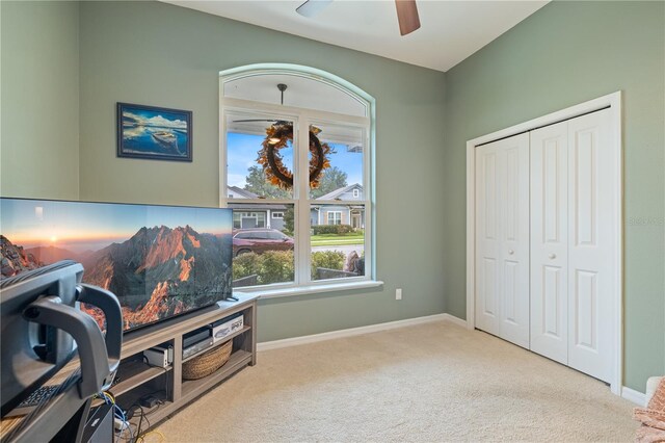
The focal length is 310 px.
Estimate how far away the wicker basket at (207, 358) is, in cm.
209.4
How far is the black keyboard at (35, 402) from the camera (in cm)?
53.8
